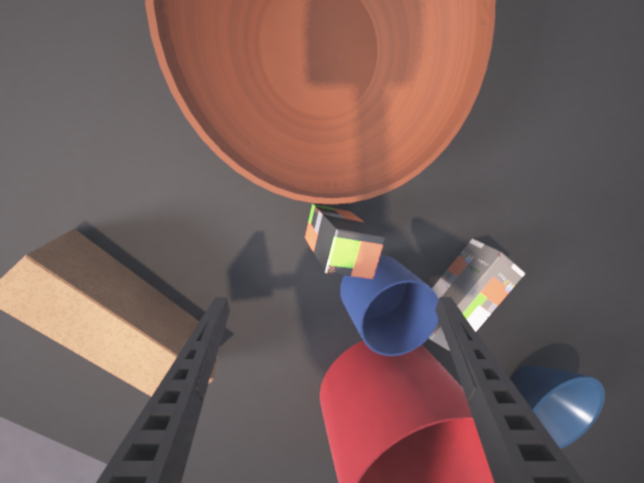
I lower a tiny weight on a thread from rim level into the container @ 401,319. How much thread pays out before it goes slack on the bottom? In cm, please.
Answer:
4.1
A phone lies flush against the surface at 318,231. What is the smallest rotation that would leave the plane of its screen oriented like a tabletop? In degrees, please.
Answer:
90
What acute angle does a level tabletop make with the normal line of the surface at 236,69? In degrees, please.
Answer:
61
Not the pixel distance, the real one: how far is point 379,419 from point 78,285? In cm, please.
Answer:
17.8
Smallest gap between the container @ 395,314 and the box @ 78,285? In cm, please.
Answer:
9.1
